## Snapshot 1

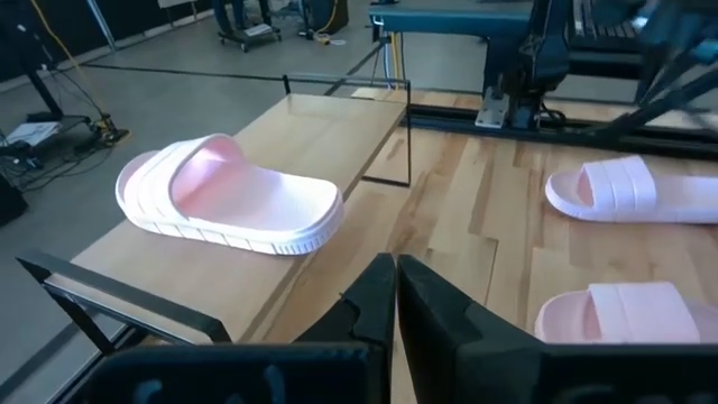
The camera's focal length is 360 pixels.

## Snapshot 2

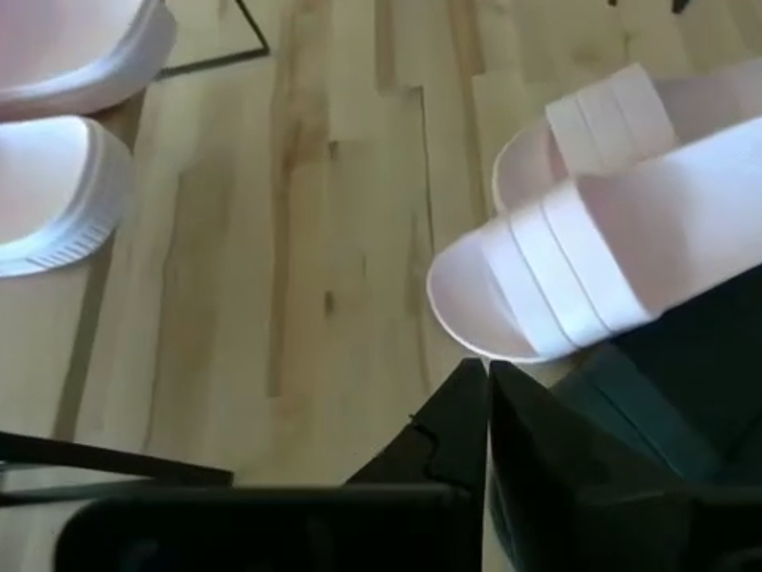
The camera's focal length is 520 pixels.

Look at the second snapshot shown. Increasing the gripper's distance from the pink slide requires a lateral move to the left.
